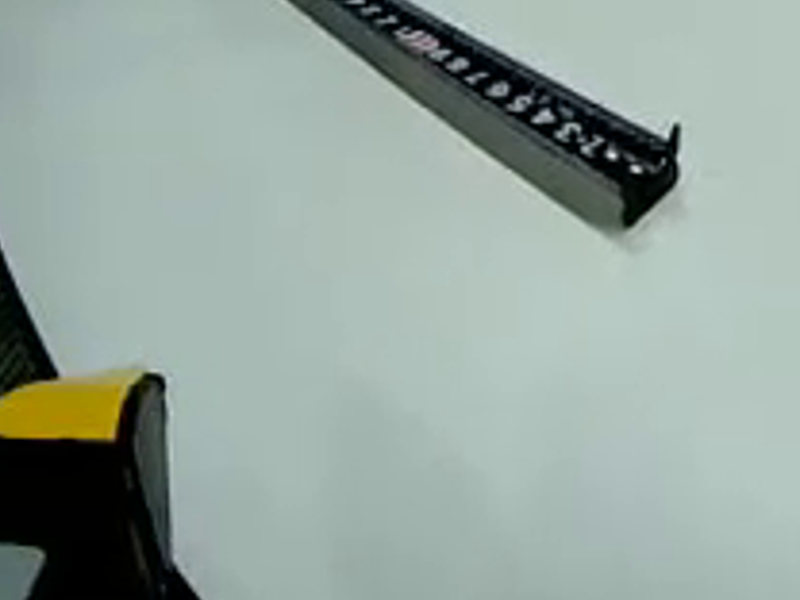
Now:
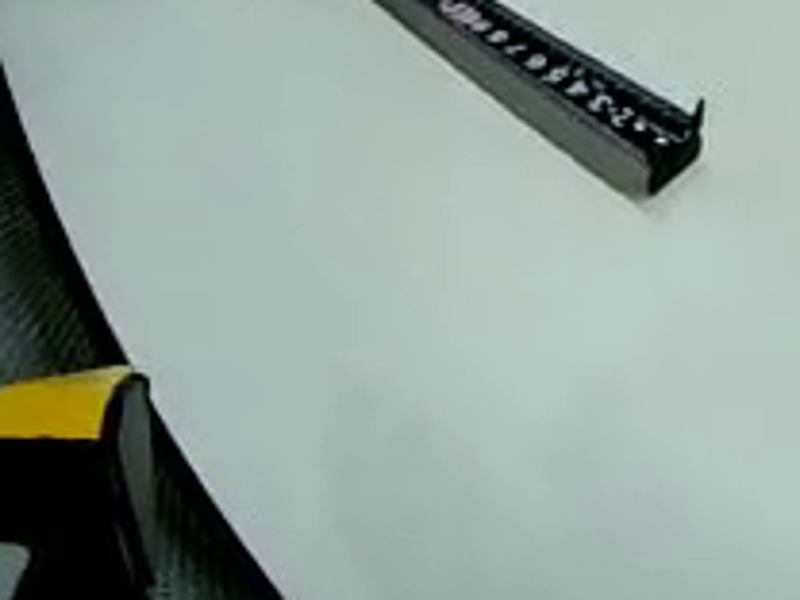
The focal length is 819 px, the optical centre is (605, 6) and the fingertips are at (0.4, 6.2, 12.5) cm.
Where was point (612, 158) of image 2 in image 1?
[584, 189]
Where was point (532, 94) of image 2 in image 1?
[497, 124]
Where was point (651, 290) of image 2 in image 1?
[630, 315]
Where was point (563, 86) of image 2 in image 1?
[529, 115]
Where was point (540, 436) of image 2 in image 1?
[522, 453]
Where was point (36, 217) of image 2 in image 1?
out of view
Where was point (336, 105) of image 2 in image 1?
[291, 142]
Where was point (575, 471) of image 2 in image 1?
[559, 485]
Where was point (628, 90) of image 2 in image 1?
[598, 117]
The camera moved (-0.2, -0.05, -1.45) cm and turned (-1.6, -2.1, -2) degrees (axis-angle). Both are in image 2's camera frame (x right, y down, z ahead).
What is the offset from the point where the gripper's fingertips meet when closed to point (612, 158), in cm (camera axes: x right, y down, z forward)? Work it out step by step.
Match in image 1: (584, 189)
Lens distortion: small
Corrected for the turn = (584, 189) rotated by (1.6, 2.1, 2) degrees = (608, 165)
Shift in y = 165 - 158 = 7 px, too small to triangulate
Estimated depth ≈ 24.5 cm
Right of the camera = (x - centre x) * depth / focal length = (612 - 605) * 24.5 / 819 = 0.2 cm
Down from the camera = (y - centre y) * depth / focal length = (158 - 6) * 24.5 / 819 = 4.5 cm
Offset = (right, down, depth) - fingertips = (0.2, 4.5, 24.5) - (0.4, 6.2, 12.5) = (-0.2, -1.7, 12.0) cm
Between the fingers? no
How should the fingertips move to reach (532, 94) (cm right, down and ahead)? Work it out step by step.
Match in image 1: (497, 124)
Lens distortion: small
Corrected for the turn = (497, 124) rotated by (1.6, 2.1, 2) degrees = (524, 97)
Shift in x = 524 - 532 = -8 px, too small to triangulate
Estimated depth ≈ 26.3 cm
Right of the camera = (x - centre x) * depth / focal length = (532 - 605) * 26.3 / 819 = -2.3 cm
Down from the camera = (y - centre y) * depth / focal length = (94 - 6) * 26.3 / 819 = 2.8 cm
Offset = (right, down, depth) - fingertips = (-2.3, 2.8, 26.3) - (0.4, 6.2, 12.5) = (-2.7, -3.4, 13.8) cm
Between the fingers? no
